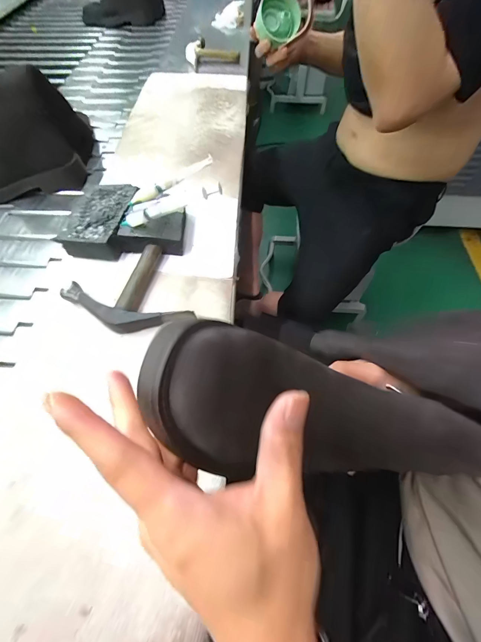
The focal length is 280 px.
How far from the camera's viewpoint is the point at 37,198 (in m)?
0.569

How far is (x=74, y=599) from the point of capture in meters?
0.230

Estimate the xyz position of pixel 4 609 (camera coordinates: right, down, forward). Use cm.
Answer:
(-18.9, 23.1, 22.5)

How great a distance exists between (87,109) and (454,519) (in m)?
1.105

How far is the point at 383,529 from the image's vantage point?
32.9 centimetres

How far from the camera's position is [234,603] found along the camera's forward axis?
0.123 m

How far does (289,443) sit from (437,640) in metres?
0.259

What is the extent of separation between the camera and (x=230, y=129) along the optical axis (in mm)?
594

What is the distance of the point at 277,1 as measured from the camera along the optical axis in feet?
1.812

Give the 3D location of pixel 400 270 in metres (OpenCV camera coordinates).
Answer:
(0.876, -0.275, 1.529)

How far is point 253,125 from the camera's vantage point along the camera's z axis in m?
1.388

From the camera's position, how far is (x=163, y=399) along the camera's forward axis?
0.488 feet

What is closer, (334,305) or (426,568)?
(426,568)

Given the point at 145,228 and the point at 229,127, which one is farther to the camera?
the point at 229,127

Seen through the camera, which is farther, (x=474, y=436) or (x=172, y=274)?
(x=172, y=274)

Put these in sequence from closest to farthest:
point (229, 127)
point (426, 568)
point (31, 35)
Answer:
point (426, 568) < point (229, 127) < point (31, 35)

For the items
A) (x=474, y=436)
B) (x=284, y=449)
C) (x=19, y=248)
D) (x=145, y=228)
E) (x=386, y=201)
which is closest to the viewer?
(x=284, y=449)

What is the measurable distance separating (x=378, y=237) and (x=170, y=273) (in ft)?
1.797

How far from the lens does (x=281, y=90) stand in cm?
211.3

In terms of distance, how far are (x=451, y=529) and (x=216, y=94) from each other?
0.875 meters

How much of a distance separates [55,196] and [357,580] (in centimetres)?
78.9

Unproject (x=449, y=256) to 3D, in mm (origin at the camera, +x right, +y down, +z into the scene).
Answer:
(1093, -340, 1467)

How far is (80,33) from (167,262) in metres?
1.322
